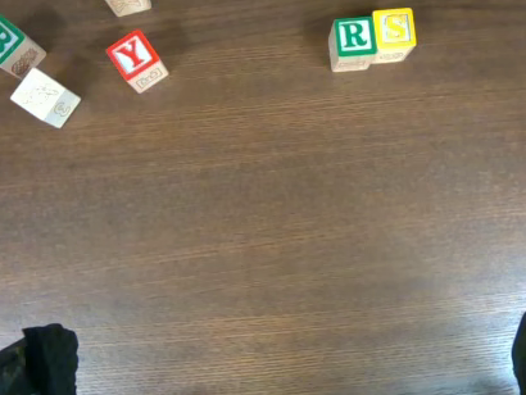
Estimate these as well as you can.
The gripper's remaining advance to be level with the yellow-faced wooden cube near [394, 26] is 10.6 inches.
Looking through the wrist camera, the vertical separation between the gripper's forward line and the red-edged cube near [132, 54] is 1.3 inches up.
In the wrist camera image, the vertical offset of the yellow-faced wooden cube near [394, 26] from the gripper's pointing line is 2.0 inches up.
